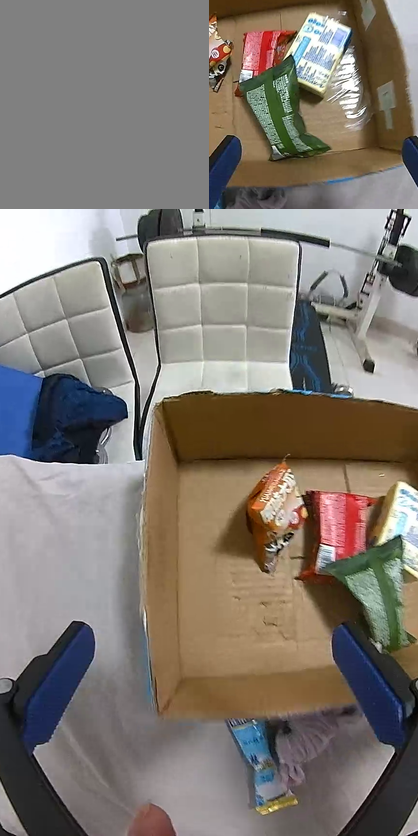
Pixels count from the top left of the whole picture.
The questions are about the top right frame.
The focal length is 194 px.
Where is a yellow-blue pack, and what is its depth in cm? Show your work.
Location: (321, 54)
Edge pixels: (300, 85), (333, 18)
Apparent span = √((333 - 300)² + (85 - 18)²) = 75 px
Actual span ≈ 9.3 cm
Distance from the camera = focal length · actual span / apparent span = 194 · 9.3 / 75 = 24.1 cm
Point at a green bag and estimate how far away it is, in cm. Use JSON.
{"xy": [281, 107], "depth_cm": 20.7}
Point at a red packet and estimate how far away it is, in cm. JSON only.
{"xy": [263, 54], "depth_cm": 25.3}
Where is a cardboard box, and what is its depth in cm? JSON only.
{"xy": [395, 63], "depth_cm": 19.2}
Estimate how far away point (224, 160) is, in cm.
8.1
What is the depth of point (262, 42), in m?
0.258
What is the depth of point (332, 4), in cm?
29.4
